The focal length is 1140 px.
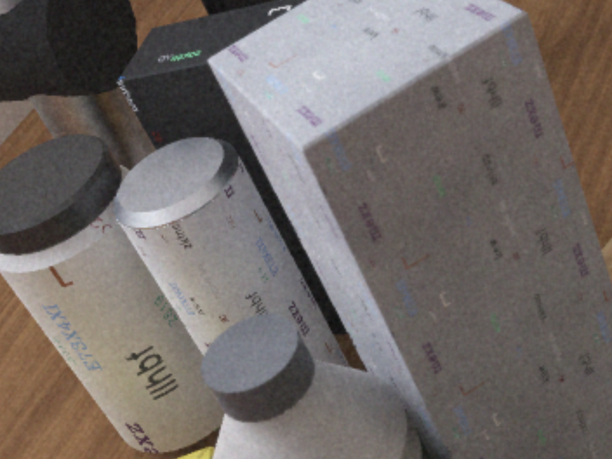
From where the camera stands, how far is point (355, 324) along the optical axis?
14.11 inches

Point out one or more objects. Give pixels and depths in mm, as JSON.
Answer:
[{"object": "jar", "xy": [96, 291], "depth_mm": 459}, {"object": "box", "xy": [461, 259], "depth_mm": 303}]

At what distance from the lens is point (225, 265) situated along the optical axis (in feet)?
1.434

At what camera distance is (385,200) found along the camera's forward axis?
0.284m

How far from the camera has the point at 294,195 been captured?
320 mm

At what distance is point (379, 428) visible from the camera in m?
0.332
